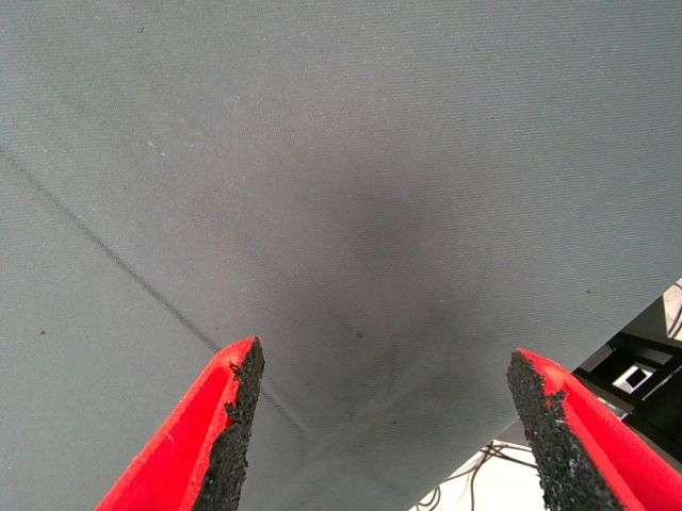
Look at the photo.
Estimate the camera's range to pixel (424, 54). That's 6.3 inches.
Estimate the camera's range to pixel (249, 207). That's 6.5 inches.
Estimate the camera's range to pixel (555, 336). That's 7.4 inches.
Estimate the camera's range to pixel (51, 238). That's 6.2 inches.
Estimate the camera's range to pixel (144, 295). That's 6.5 inches.
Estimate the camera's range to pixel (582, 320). That's 7.3 inches.
